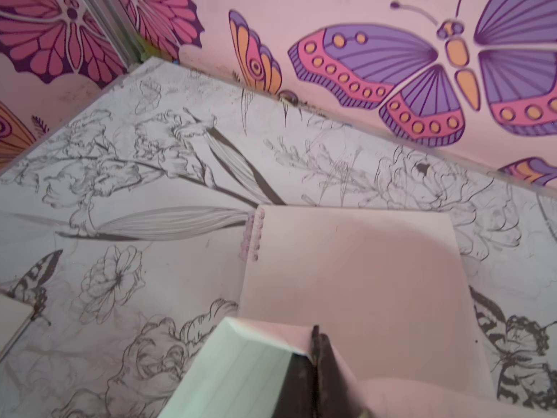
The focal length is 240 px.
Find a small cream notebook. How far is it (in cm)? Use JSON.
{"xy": [359, 272], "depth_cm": 20.8}
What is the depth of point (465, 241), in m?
0.221
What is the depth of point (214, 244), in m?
0.226
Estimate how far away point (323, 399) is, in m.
0.066
